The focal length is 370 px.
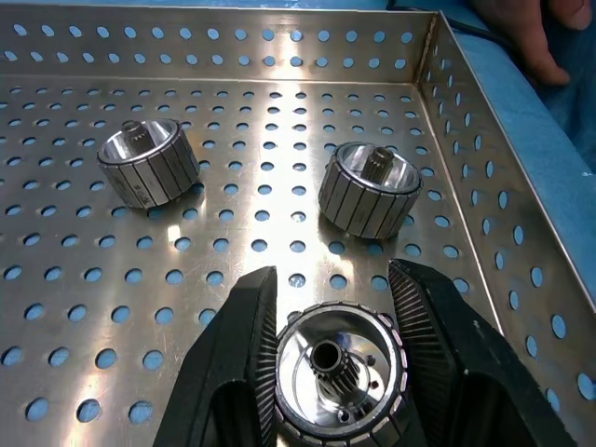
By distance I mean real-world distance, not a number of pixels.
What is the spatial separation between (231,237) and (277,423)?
0.292 ft

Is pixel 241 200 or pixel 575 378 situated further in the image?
pixel 241 200

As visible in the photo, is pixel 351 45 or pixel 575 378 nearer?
pixel 575 378

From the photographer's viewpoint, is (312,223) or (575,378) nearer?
(575,378)

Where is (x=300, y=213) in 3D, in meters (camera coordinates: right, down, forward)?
(0.001, -0.005, 0.175)

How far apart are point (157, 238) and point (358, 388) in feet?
0.368

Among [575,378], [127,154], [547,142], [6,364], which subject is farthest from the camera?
[547,142]

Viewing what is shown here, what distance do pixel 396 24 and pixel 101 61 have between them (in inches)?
7.27

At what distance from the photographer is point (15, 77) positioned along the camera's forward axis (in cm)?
23.5

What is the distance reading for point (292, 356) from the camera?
9.8 centimetres

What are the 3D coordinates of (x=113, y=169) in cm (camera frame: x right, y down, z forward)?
(-7.7, -2.3, 15.1)

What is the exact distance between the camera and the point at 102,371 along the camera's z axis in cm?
12.8

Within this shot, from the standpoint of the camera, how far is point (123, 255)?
0.157 m

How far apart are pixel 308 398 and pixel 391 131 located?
166mm

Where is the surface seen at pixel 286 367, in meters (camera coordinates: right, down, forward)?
(-0.003, 0.037, 0.096)

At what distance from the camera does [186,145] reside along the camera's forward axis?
16.7cm

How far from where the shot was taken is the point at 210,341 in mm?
73

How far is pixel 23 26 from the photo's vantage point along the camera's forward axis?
0.215 m

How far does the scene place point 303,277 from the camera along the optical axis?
0.504ft

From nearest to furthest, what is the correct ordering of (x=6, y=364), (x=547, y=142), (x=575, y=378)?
(x=575, y=378) < (x=6, y=364) < (x=547, y=142)

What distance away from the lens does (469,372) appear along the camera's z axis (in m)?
0.062

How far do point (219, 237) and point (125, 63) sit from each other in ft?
0.489

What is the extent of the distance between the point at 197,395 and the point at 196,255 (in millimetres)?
102
